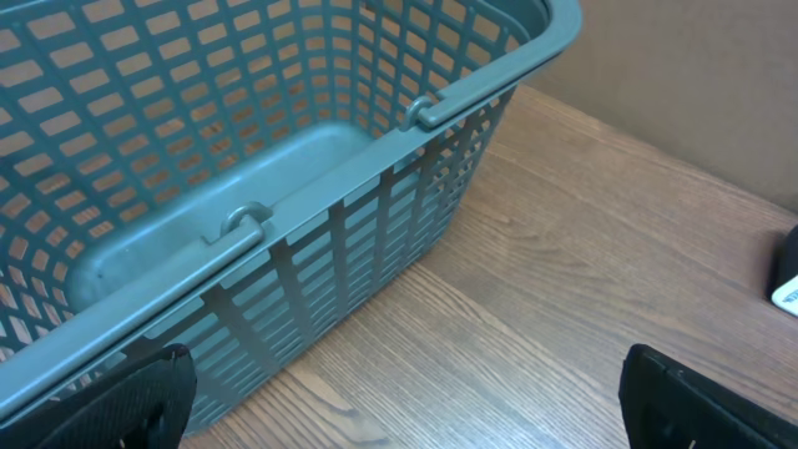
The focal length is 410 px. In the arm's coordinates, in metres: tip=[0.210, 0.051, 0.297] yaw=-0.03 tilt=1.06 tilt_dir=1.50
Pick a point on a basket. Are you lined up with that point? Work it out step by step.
Basket: pixel (245, 137)
Going straight down, the gripper lands: below the picture
Gap right in the picture ≈ -0.160 m
Gap up in the picture ≈ 0.314 m
Picture right, in the arm's axes = (cos(yaw), sin(yaw)) = (cos(-0.03), sin(-0.03)) = (1.000, -0.030)
Picture up, in the arm's axes = (-sin(yaw), cos(yaw)) = (0.030, 1.000)
Move = gap right × picture right + gap up × picture up = -0.160 × (1.000, -0.030) + 0.314 × (0.030, 1.000) = (-0.151, 0.319) m
New position = tip + move = (0.210, 0.051) + (-0.151, 0.319) = (0.059, 0.370) m
Distance to move = √((-0.151)² + 0.319²) = 0.353 m
Lined up (within 0.02 m)? 0.353 ≥ 0.02, so no
